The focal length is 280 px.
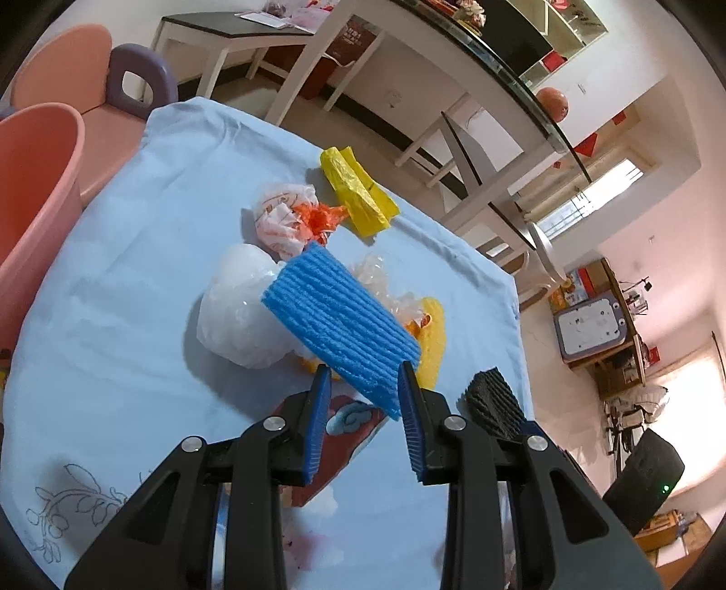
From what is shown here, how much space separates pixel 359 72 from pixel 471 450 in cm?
191.9

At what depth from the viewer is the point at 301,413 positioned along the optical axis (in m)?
0.086

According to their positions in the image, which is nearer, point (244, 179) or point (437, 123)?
point (244, 179)

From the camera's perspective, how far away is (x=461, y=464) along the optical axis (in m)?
0.061

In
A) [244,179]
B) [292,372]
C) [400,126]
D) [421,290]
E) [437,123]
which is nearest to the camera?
[292,372]

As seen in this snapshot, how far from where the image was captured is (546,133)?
48.3cm

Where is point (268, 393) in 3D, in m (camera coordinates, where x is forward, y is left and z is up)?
(0.155, 0.057, -0.056)

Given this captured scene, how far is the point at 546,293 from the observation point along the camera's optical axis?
1129mm

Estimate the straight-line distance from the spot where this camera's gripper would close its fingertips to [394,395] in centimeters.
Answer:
2.0

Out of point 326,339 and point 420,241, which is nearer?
point 326,339

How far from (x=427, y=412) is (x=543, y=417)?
1.884m

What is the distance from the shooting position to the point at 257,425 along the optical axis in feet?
0.247

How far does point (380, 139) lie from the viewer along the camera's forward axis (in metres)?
1.629

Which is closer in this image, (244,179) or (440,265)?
(244,179)

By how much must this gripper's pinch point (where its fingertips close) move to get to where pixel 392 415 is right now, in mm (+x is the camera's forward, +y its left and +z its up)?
(2, -15, -24)

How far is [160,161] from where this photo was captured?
15.8 centimetres

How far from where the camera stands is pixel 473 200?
0.724 meters

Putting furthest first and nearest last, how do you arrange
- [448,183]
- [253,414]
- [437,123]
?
[448,183] > [437,123] > [253,414]

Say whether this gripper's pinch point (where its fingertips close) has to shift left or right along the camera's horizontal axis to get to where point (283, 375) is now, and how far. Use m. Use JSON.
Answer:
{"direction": "left", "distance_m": 0.050}

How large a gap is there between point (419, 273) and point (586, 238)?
2.790 meters

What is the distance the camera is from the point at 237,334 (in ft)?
0.383

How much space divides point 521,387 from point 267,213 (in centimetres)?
35.8

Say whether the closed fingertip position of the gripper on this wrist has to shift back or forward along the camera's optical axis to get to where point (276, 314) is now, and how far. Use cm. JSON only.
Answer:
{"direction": "back", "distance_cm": 1.9}

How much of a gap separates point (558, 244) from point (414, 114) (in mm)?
1990

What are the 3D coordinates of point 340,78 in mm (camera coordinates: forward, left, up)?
(1306, 142, 1349)

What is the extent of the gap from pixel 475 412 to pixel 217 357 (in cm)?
22.7

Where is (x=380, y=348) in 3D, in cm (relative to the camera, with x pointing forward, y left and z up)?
(13.4, -0.8, -2.4)
